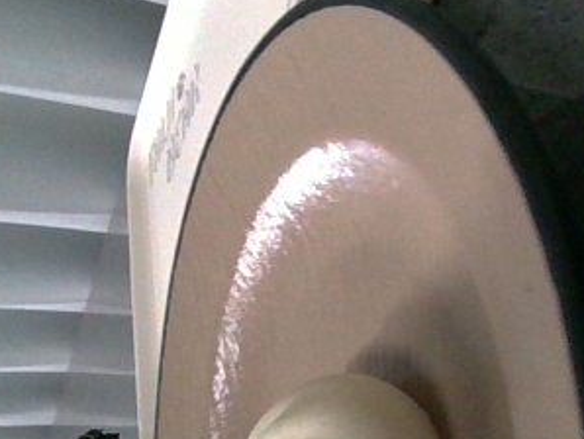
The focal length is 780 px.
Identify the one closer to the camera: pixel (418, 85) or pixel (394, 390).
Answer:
pixel (418, 85)
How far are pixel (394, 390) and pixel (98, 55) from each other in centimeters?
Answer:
approx. 52.4 centimetres
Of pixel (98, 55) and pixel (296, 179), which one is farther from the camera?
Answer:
pixel (98, 55)
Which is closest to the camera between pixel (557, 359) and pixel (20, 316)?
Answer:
pixel (557, 359)
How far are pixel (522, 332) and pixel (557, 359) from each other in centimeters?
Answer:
approx. 1.4 centimetres
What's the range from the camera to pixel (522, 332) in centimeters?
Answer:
approx. 10.7 centimetres
